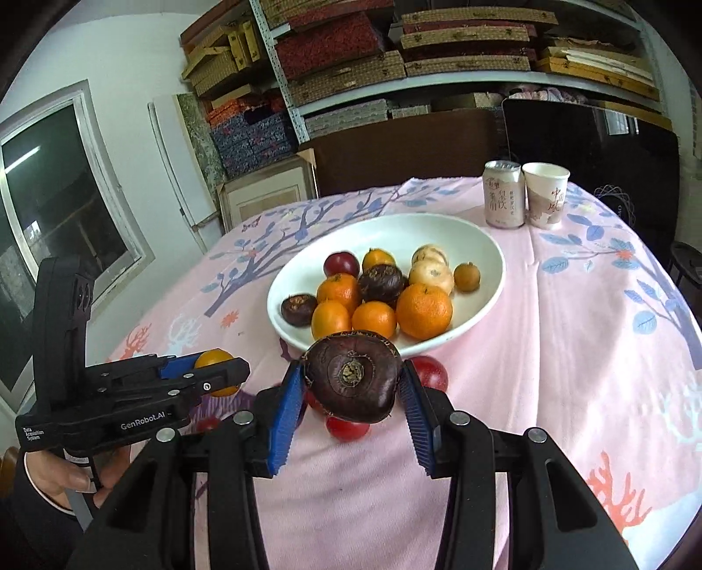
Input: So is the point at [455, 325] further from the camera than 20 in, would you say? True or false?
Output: false
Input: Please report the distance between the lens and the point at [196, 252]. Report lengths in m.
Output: 1.340 m
